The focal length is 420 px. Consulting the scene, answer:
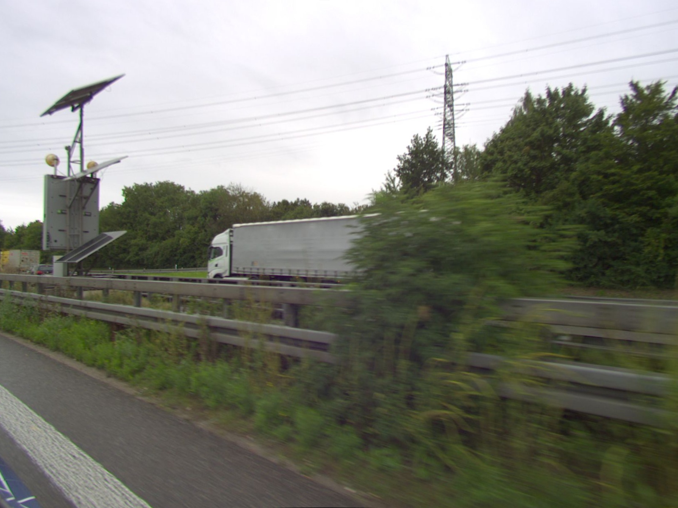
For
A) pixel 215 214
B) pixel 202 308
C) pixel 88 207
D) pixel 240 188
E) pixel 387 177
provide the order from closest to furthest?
pixel 202 308 → pixel 88 207 → pixel 387 177 → pixel 240 188 → pixel 215 214

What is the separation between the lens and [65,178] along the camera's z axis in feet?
38.3

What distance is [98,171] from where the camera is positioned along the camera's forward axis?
10.6 metres

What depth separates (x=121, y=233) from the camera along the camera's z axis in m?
11.2

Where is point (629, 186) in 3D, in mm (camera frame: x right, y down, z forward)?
(15152, -3451, 22479)

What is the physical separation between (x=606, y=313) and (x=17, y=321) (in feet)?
35.7

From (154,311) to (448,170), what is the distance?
165ft

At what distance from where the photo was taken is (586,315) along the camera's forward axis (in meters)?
3.00

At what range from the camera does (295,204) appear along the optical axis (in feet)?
226

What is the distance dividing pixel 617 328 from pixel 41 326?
32.3ft

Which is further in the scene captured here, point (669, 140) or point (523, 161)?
point (523, 161)

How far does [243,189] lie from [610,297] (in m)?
67.2

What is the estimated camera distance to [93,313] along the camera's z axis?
782 centimetres

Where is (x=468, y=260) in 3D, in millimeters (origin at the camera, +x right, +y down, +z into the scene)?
(1103, 53, 3661)

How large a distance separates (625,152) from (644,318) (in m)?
24.2

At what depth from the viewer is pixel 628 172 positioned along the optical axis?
21733mm

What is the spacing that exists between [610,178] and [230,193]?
5629 centimetres

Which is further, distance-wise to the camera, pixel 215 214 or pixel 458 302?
pixel 215 214

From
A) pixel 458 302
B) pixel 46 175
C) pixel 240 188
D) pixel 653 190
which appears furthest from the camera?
pixel 240 188

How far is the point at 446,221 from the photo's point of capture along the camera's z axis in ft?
12.9

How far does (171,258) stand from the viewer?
75.5m

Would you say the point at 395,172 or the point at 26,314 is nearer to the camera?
the point at 26,314

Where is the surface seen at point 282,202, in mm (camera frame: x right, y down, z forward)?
(-9576, -8474, 70659)
